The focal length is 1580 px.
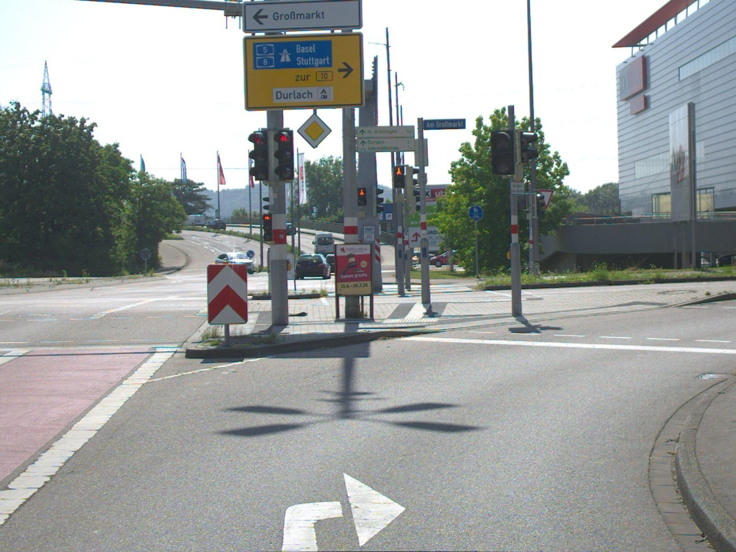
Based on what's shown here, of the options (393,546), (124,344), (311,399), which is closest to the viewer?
(393,546)

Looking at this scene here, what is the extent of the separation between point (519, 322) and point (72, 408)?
38.9 ft

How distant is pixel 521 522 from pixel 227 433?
4.52 metres

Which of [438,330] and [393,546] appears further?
[438,330]

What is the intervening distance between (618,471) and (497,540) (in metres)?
2.47

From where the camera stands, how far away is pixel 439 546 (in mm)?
8163

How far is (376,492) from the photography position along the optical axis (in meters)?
9.73

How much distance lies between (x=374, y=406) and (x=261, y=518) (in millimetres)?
5531

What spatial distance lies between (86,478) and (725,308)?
18.7 metres

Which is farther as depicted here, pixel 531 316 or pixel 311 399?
pixel 531 316

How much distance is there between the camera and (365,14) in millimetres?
25454

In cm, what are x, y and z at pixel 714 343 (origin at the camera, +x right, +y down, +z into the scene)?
(459, 89, 2088)

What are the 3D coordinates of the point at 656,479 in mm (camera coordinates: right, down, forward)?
(1863, 1309, 10185)

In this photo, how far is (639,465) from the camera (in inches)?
423

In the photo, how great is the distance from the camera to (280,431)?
12.8m

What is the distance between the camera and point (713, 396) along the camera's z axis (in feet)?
49.2

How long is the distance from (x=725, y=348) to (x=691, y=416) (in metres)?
6.89

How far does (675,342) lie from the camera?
2095 centimetres

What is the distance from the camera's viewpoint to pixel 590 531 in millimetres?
8562

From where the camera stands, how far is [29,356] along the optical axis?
2096cm

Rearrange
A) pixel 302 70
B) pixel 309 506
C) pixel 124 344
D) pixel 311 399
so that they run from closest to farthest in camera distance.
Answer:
pixel 309 506
pixel 311 399
pixel 124 344
pixel 302 70

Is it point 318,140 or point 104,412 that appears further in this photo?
point 318,140

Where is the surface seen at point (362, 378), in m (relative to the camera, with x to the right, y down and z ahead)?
(-0.06, 1.10, 17.10)
